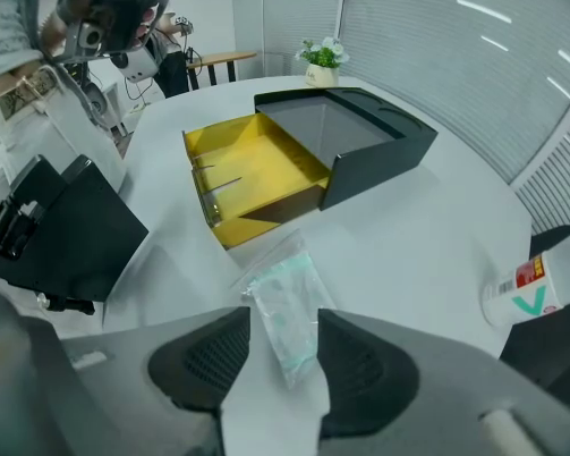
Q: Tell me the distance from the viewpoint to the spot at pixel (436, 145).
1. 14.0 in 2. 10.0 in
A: 1.
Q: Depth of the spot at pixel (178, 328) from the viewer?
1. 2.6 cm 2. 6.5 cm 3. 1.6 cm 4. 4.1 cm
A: 2.
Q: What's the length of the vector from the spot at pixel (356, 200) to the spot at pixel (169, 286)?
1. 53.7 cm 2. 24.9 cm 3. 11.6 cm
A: 2.
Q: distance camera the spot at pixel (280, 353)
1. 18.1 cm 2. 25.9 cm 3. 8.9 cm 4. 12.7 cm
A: 4.
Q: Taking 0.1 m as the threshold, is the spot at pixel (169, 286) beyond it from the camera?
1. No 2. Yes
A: 2.
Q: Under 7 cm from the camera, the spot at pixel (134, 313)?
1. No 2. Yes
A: 1.
